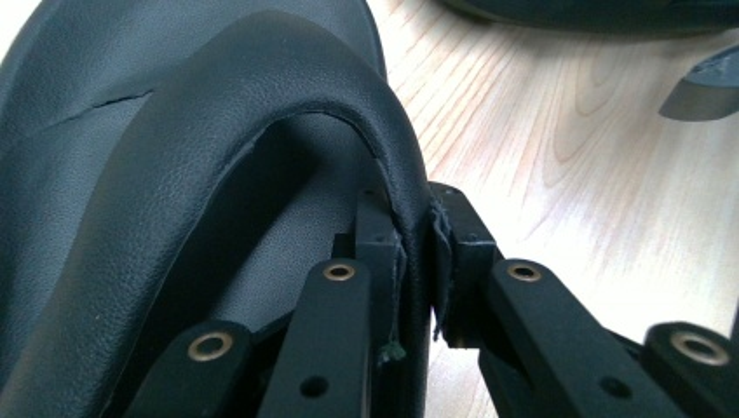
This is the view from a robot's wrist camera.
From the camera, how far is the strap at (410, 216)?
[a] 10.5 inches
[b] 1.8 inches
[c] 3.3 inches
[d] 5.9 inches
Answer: c
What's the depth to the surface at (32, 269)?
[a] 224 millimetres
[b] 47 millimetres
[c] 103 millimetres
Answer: c
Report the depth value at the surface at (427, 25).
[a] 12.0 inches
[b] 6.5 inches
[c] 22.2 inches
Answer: b
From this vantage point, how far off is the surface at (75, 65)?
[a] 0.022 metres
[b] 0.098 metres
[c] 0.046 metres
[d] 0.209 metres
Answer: b
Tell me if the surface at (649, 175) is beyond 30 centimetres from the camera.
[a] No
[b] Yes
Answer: a
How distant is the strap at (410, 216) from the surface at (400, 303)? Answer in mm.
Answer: 19 millimetres
